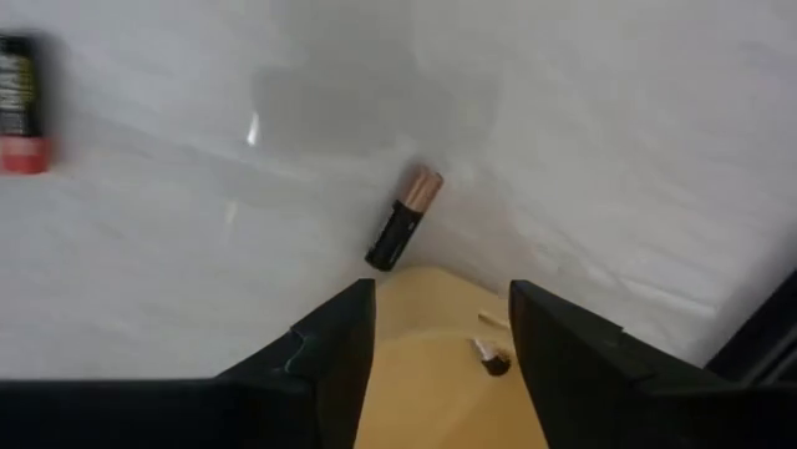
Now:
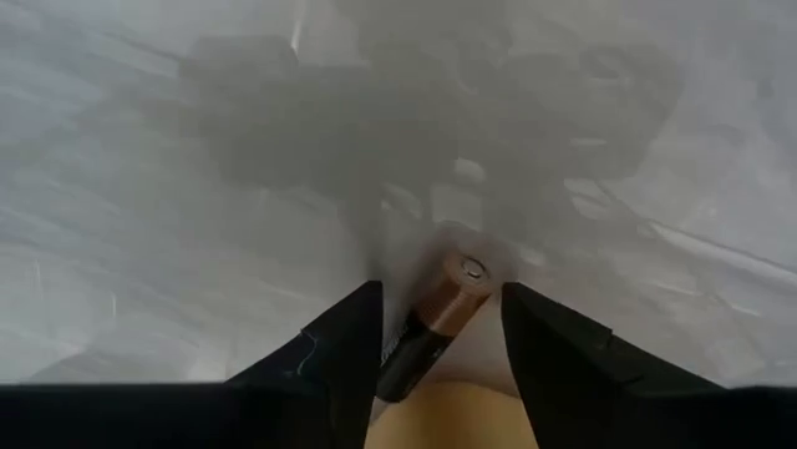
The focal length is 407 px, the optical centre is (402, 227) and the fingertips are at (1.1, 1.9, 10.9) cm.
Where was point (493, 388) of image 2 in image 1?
[450, 272]
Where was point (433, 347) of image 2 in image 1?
[408, 221]
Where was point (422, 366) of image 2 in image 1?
[402, 236]
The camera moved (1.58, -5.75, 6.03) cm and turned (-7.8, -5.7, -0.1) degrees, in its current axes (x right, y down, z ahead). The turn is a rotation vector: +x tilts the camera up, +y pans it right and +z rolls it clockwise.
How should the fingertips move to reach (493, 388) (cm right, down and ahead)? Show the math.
Match in image 1: (450, 272)
Lens distortion: small
Without the rotation = (450, 272) rotated by (7.8, 5.7, 0.1) degrees = (491, 217)
Disparity in y = 217 - 388 = -171 px
Pixels from centre = 217 - 227 = -10 px
Depth = (focal length * move down - pixels from centre * move ahead) / disparity = (407 * (-5.75) - (-10) * 6.03) / (-171) = (-2340.25 - (-60.3)) / (-171) = -2279.95 / (-171) = 13.3 cm
Right of the camera = (x - centre x) * depth / focal length = (493 - 402) * 13.3 / 407 = 3.0 cm
Down from the camera = (y - centre y) * depth / focal length = (388 - 227) * 13.3 / 407 = 5.3 cm
Offset = (right, down, depth) - fingertips = (3.0, 5.3, 13.3) - (1.1, 1.9, 10.9) = (1.9, 3.4, 2.4) cm
Between the fingers? no
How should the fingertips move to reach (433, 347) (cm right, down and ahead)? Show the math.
Match in image 1: (408, 221)
Lens distortion: small
Without the rotation = (408, 221) rotated by (7.8, 5.7, 0.1) degrees = (449, 165)
Disparity in y = 165 - 347 = -182 px
Pixels from centre = 165 - 227 = -62 px
Depth = (focal length * move down - pixels from centre * move ahead) / disparity = (407 * (-5.75) - (-62) * 6.03) / (-182) = (-2340.25 - (-373.86)) / (-182) = -1966.39 / (-182) = 10.8 cm
Right of the camera = (x - centre x) * depth / focal length = (433 - 402) * 10.8 / 407 = 0.8 cm
Down from the camera = (y - centre y) * depth / focal length = (347 - 227) * 10.8 / 407 = 3.2 cm
Offset = (right, down, depth) - fingertips = (0.8, 3.2, 10.8) - (1.1, 1.9, 10.9) = (-0.3, 1.3, -0.1) cm
Between the fingers? maybe
